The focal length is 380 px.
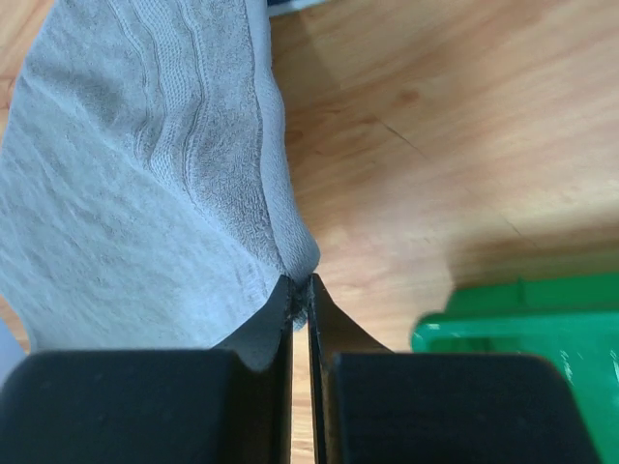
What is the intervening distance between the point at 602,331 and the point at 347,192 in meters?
0.166

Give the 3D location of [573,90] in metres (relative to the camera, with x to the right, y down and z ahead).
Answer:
(0.140, -0.073, 0.193)

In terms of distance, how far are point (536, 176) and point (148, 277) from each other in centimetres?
39.4

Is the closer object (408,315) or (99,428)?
(99,428)

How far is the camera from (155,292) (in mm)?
440

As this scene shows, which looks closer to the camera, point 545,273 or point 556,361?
point 545,273

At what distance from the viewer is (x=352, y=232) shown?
28.7 centimetres

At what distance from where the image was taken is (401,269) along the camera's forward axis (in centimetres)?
28.0

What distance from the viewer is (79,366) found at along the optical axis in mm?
33

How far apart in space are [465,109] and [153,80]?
0.778ft

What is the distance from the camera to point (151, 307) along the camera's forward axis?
454 millimetres

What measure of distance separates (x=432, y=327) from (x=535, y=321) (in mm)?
53

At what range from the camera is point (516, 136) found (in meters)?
0.213

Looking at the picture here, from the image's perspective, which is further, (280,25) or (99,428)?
(280,25)

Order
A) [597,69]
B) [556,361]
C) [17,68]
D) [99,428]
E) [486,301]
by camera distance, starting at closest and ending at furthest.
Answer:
[99,428], [597,69], [486,301], [556,361], [17,68]

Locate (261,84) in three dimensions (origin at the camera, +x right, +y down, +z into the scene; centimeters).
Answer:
(-2.9, -9.5, 24.5)

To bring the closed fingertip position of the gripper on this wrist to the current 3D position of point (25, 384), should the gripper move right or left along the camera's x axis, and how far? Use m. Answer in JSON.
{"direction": "left", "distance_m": 0.024}

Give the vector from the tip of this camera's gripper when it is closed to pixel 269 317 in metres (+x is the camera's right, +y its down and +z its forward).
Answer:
(-0.008, 0.002, -0.052)

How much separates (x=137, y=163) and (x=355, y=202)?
0.195 m

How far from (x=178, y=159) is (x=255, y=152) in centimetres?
7.9

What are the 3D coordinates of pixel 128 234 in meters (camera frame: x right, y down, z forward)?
(-0.195, 0.005, 0.410)

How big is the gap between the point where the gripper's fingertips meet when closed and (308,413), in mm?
95

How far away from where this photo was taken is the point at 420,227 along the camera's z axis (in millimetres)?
261

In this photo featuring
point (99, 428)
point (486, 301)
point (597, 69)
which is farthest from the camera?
point (486, 301)

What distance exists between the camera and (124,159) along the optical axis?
13.81 inches

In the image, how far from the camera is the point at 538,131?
0.207m

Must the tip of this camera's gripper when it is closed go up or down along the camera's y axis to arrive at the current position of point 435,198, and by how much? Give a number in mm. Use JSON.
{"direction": "up", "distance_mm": 41}
